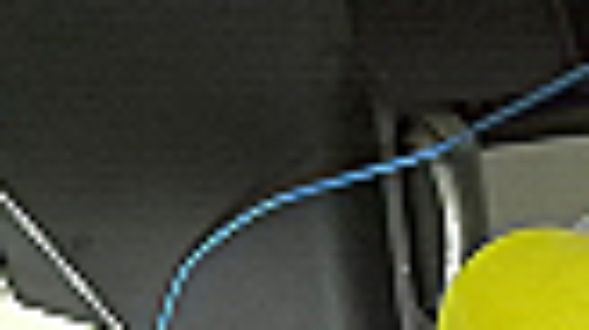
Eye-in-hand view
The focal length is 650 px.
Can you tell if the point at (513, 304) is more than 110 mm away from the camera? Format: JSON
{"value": true}
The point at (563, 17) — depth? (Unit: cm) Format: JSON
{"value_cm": 48.6}
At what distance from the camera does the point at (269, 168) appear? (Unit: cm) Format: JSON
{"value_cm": 39.6}
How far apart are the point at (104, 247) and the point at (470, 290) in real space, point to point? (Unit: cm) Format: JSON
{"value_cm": 25.7}
